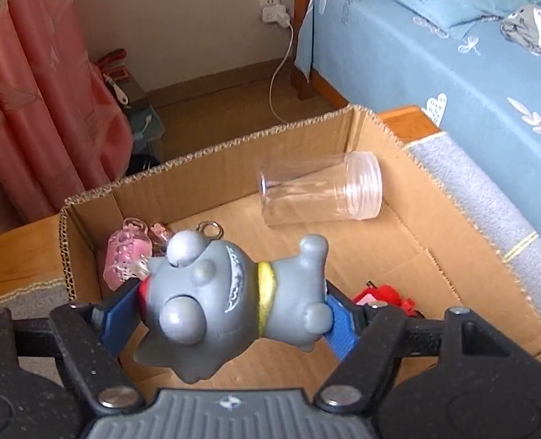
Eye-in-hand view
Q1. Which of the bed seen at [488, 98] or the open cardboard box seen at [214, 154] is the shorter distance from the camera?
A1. open cardboard box

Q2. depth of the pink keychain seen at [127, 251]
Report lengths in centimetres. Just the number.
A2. 24.6

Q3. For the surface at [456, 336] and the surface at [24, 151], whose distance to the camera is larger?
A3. surface at [24, 151]

